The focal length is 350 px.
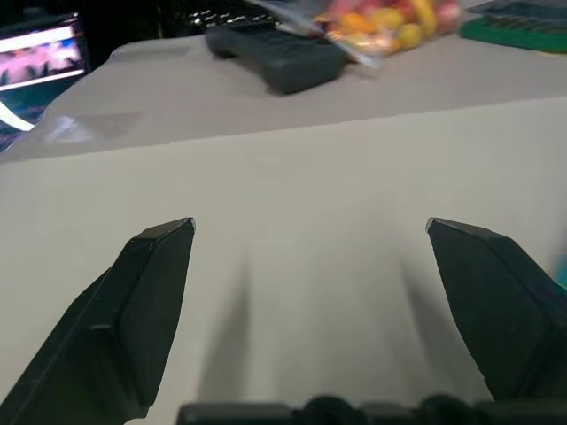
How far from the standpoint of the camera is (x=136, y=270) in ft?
0.224

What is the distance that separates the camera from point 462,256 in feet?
0.278

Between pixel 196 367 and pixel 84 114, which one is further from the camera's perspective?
pixel 84 114

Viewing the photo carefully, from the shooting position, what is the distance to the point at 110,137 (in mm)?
284

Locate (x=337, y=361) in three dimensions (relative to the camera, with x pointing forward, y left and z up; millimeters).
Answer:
(119, -19, -50)

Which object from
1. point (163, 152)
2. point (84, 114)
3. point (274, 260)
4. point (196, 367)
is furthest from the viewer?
point (84, 114)

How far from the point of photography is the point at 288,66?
11.49 inches

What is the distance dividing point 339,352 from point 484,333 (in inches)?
2.21

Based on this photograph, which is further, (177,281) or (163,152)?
(163,152)

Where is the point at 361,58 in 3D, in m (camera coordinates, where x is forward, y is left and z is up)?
(0.318, -0.072, 0.142)

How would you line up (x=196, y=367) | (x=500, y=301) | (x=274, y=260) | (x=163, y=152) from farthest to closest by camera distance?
(x=163, y=152)
(x=274, y=260)
(x=196, y=367)
(x=500, y=301)

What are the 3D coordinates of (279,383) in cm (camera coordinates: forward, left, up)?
(11.6, 0.1, -5.6)

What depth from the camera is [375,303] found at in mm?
134

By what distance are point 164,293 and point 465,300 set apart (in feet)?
0.229

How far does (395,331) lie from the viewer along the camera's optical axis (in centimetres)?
12.5

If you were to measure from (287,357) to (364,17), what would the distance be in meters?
0.333

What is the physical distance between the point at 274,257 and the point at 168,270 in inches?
3.20

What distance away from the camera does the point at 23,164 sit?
26.6 cm

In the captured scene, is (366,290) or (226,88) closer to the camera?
(366,290)

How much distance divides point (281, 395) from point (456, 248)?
0.071 m

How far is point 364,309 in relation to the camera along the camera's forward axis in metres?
0.133

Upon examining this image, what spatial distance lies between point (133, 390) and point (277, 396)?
5.9cm

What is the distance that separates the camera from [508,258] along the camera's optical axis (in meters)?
0.071
